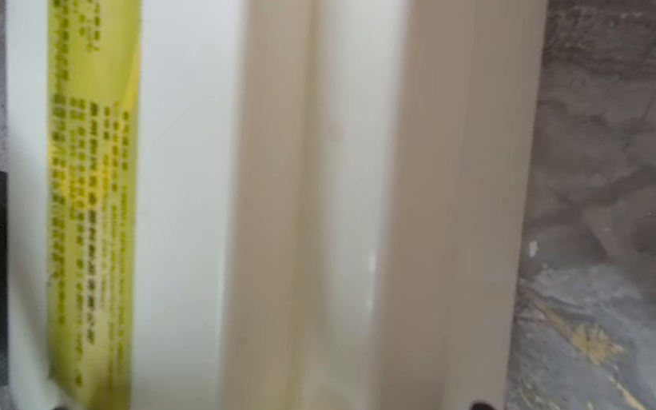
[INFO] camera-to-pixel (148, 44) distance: 7.8 centimeters.
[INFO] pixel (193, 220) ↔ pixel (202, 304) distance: 1.1 centimeters.
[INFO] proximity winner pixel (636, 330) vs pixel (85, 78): Pixel (85, 78).
